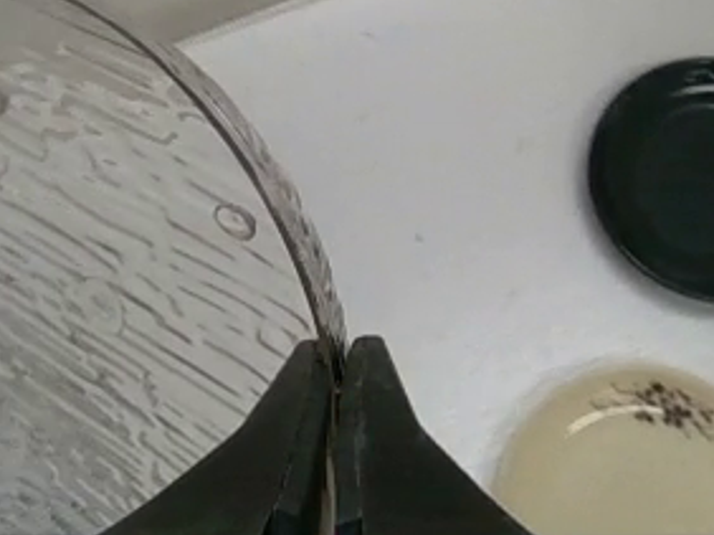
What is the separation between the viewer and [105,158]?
0.165 m

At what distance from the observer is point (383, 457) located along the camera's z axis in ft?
0.316

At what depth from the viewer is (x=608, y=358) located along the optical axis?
544 millimetres

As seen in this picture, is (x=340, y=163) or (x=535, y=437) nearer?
(x=535, y=437)

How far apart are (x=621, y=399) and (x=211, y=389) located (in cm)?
39.3

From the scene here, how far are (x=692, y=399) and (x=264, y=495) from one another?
475mm

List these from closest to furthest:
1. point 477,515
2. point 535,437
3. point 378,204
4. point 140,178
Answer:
point 477,515
point 140,178
point 535,437
point 378,204

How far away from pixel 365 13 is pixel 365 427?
1.779 ft

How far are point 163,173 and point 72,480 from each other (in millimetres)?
68

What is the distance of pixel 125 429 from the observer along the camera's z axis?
0.186m

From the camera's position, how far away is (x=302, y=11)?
621 millimetres

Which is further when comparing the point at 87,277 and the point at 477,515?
the point at 87,277

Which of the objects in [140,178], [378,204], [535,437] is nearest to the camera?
[140,178]

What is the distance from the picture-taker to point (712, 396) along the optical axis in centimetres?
52.0

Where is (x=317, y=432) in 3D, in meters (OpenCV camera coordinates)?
(-0.004, 0.017, 0.106)

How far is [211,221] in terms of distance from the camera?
163 mm

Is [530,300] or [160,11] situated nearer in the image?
[530,300]

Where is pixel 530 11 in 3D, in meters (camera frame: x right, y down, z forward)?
(0.108, -0.159, 0.615)

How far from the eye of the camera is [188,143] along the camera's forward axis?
0.159 metres

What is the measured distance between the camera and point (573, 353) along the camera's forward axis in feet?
1.789

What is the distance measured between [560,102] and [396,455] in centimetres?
52.4

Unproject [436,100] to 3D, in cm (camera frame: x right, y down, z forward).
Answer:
(4.8, -10.0, 59.8)

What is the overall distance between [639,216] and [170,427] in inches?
16.80
